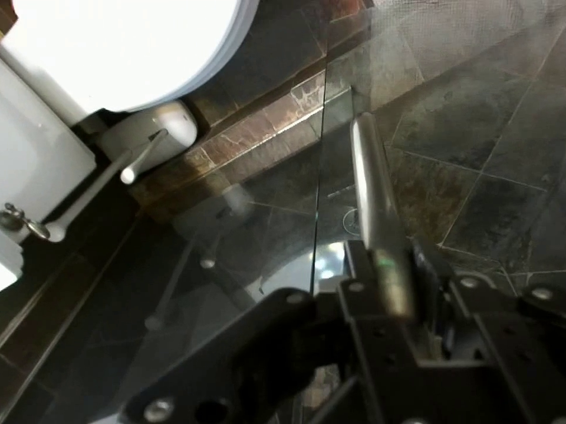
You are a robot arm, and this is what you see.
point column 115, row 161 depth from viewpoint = 50.4 inches.
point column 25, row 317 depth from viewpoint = 35.8 inches.
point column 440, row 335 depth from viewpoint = 5.1 inches.
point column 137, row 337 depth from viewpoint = 41.9 inches.
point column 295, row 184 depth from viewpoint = 49.2 inches.
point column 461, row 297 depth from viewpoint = 4.6 inches.
